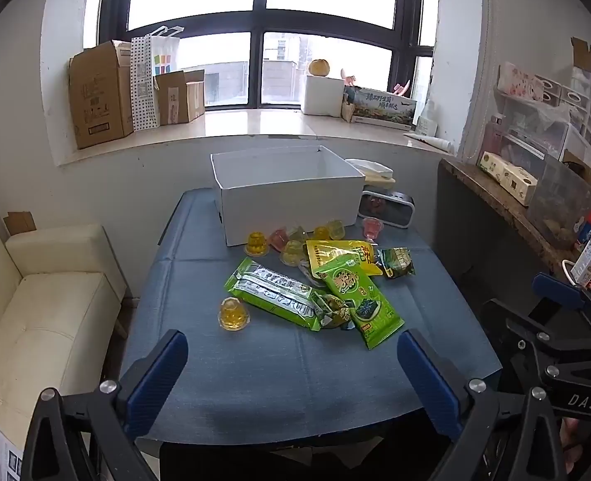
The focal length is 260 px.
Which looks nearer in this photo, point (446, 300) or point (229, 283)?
point (229, 283)

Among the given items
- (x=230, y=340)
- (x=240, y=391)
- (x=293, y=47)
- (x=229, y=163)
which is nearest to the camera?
(x=240, y=391)

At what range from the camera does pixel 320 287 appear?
386mm

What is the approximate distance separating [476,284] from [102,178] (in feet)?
6.200

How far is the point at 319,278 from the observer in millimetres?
395

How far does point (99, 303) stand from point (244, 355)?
0.720 meters

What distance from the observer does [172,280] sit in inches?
15.49

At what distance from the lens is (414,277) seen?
43.9 cm

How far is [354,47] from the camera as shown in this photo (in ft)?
3.220

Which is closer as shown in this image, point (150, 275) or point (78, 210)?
point (150, 275)

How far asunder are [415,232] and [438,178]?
0.427 metres

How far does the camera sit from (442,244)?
40.95 inches

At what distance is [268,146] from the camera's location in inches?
27.49

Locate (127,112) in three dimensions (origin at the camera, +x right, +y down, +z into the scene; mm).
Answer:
(-618, -485, 706)

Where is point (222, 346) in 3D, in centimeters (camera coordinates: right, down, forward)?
(-9.8, 14.0, 30.9)

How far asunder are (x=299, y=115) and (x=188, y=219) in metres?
0.677

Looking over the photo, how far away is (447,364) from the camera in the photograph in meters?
0.076

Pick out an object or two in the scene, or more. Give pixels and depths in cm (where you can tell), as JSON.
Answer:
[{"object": "yellow pack", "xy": [338, 250], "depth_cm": 44.3}, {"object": "small dark green pack", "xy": [399, 263], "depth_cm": 43.5}, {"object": "cream sofa", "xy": [42, 314]}, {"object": "cluttered counter", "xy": [515, 206]}, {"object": "blue table", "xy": [258, 377], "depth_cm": 28.0}, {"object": "long green pack", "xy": [274, 294], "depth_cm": 36.1}]
